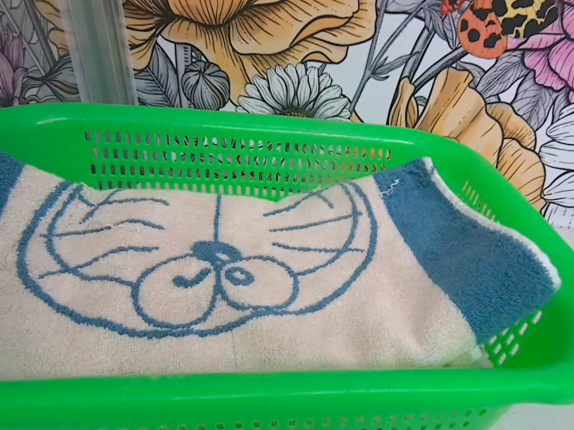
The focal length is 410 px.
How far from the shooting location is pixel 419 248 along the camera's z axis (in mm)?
262

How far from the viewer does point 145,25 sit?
45.7 centimetres

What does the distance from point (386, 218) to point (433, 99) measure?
0.642 feet

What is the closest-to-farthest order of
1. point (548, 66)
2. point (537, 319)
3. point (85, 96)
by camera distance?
1. point (537, 319)
2. point (548, 66)
3. point (85, 96)

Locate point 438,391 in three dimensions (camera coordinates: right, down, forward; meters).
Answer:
(0.052, 0.057, 0.129)

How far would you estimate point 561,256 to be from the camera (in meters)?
0.20

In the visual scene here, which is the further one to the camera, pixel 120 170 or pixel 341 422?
pixel 120 170

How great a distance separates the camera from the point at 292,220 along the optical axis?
1.018 feet

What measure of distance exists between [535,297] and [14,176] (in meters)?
0.31

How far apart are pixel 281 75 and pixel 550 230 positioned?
0.31 m

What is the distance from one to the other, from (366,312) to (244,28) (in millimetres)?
323

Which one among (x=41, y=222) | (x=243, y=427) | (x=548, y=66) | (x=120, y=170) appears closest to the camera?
(x=243, y=427)

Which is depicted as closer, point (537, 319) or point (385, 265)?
point (537, 319)

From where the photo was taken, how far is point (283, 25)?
16.91 inches

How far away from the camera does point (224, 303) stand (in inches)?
9.05

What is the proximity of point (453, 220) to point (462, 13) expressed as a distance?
0.23m

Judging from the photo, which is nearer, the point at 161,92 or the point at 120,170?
the point at 120,170

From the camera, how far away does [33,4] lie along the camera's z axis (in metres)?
0.39

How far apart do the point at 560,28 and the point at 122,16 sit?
0.43 m

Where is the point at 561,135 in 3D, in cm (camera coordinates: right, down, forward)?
(29.9, -8.2, 41.3)

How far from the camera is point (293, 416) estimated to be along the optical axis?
13.0 cm

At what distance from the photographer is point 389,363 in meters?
0.19

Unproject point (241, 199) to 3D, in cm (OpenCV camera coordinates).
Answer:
(-3.2, -0.9, 32.3)
